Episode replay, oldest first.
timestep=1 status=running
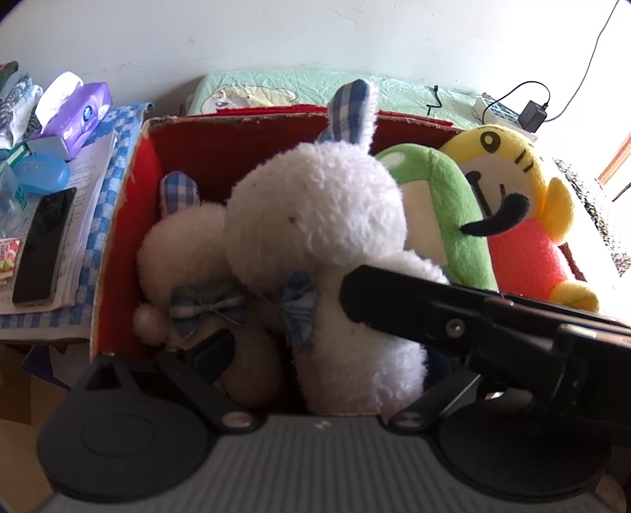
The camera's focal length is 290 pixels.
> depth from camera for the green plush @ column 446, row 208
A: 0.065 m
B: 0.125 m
B
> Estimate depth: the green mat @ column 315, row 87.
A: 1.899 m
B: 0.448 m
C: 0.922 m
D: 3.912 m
B
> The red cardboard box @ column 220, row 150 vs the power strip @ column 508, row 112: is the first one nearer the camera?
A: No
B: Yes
B
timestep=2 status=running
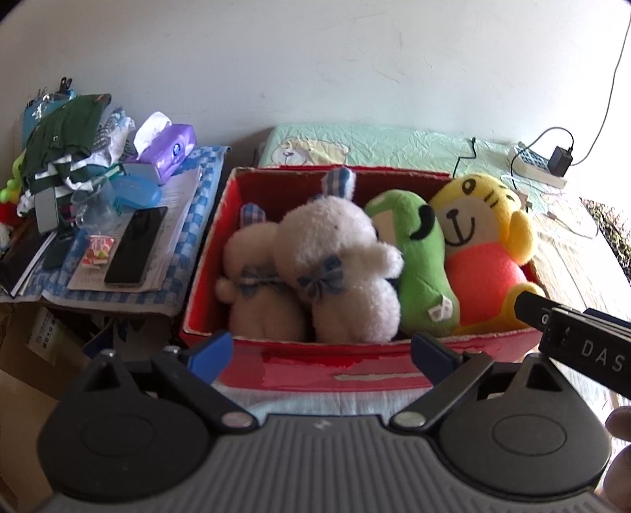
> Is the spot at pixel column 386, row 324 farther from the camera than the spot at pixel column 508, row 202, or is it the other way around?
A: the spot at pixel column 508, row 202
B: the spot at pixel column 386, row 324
A
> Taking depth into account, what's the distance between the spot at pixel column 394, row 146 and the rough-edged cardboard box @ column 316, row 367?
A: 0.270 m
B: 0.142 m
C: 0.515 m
C
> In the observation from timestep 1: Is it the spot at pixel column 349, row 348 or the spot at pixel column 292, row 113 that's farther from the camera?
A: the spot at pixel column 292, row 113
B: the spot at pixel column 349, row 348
A
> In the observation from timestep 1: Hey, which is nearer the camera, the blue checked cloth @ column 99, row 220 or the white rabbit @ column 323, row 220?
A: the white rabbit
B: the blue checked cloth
A
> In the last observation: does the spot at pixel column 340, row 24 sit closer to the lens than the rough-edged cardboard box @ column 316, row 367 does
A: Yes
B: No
B
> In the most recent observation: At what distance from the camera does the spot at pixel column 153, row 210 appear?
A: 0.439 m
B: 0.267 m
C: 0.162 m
A
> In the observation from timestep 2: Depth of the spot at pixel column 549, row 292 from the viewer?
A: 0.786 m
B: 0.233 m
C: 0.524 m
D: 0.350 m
D
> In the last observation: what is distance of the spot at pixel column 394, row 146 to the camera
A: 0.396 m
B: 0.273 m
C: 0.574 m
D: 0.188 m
C
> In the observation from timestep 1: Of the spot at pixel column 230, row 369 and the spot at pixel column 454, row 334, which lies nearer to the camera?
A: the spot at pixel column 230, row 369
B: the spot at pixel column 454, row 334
B
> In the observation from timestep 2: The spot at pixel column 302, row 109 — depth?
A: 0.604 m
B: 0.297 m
A
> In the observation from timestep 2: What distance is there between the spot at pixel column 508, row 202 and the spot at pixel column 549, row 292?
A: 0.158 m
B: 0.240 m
B
